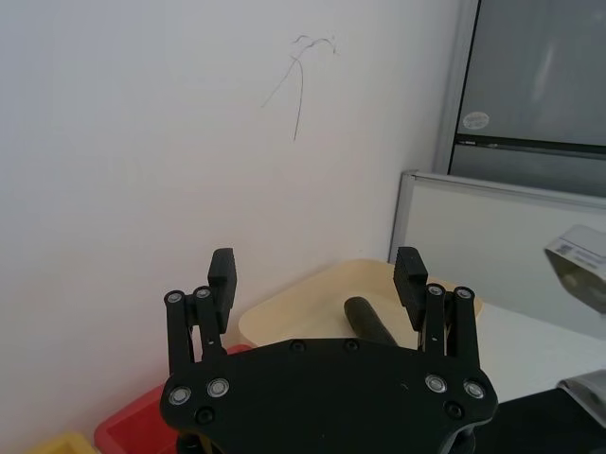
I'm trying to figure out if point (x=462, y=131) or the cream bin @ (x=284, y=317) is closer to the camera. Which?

cream bin @ (x=284, y=317)

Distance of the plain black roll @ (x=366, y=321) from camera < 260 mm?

nope

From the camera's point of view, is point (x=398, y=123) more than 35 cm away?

yep

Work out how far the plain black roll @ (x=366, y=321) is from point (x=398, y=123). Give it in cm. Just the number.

45.3

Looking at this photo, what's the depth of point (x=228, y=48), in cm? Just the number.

40.1

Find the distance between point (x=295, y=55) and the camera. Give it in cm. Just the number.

49.5

